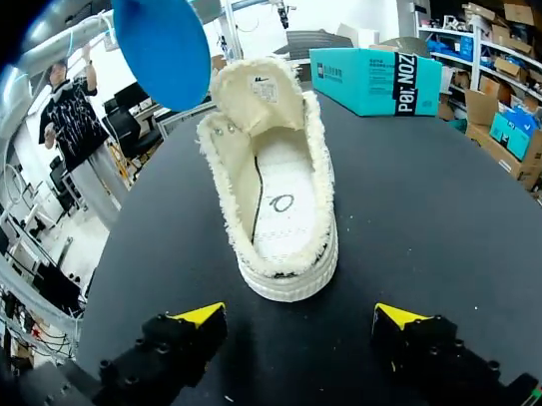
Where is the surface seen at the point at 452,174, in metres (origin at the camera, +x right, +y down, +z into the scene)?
(0.239, -0.048, 0.201)

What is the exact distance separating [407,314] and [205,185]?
0.267 metres

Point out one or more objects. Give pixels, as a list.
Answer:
- shoe [279, 206]

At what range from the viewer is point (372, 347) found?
0.098 metres

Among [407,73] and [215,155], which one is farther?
[407,73]

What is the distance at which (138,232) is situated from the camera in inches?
9.37

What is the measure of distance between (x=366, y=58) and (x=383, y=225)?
0.315 meters

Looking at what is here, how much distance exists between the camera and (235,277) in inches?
6.34

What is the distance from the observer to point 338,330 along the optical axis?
113 millimetres

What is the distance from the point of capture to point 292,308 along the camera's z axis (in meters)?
0.132

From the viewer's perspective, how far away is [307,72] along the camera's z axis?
141.9 cm

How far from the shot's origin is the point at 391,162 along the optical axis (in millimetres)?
238

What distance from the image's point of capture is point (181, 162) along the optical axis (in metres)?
0.363

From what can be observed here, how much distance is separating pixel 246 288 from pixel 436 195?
21.9cm

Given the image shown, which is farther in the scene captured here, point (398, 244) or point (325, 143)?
point (325, 143)

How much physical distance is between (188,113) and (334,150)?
4.054 ft

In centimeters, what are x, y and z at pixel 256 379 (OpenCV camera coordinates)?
(-1.4, 11.1, 9.9)

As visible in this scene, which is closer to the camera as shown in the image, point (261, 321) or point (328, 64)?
point (261, 321)
